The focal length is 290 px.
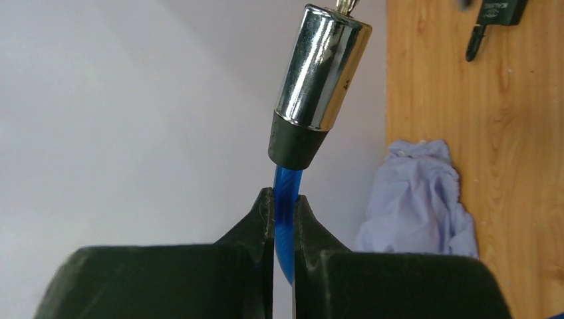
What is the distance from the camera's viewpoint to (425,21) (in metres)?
0.58

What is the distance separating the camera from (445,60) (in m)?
0.52

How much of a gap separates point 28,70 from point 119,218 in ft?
1.22

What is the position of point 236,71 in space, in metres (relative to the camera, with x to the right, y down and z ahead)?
(-0.121, -0.217, 0.683)

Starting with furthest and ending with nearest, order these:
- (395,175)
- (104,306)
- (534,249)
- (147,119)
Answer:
(147,119) > (395,175) > (534,249) > (104,306)

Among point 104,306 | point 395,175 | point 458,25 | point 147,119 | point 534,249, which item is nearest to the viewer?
point 104,306

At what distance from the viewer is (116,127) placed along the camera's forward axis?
638 millimetres

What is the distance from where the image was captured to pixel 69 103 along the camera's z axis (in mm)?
622

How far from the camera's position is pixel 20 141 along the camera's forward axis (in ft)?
1.99

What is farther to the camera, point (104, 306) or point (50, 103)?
point (50, 103)

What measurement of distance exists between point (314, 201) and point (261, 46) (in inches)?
15.67

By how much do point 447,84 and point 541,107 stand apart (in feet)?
0.60

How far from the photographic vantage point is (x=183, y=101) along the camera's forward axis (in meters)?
0.66

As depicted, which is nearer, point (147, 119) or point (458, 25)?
point (458, 25)

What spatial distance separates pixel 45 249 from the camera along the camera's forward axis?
2.010 ft

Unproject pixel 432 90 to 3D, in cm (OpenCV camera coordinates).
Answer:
(28.1, -13.9, 55.2)

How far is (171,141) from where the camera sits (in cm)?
65.7

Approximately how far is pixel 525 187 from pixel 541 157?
1.67 inches

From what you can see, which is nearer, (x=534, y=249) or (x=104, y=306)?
(x=104, y=306)

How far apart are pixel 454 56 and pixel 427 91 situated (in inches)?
3.40

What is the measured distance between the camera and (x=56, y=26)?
62.1 centimetres

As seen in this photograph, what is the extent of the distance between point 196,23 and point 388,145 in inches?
21.59

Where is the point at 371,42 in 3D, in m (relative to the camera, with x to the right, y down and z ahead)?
(0.218, -0.311, 0.738)
